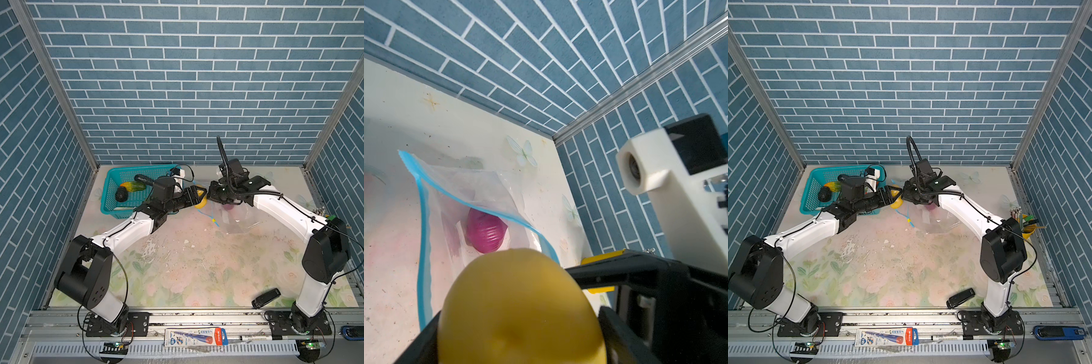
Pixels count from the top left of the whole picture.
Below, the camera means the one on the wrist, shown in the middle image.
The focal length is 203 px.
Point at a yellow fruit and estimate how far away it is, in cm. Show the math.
Position in the image: (521, 308)
Edge pixels: (443, 306), (590, 306)
Span in pixels = 590 - 443 = 147 px
Physical span ≈ 5.6 cm
Depth = focal length * physical span / span in pixels = 203 * 5.6 / 147 = 7.7 cm
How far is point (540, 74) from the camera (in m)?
0.487
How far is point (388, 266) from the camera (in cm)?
24.0
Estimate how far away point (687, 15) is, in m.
0.461
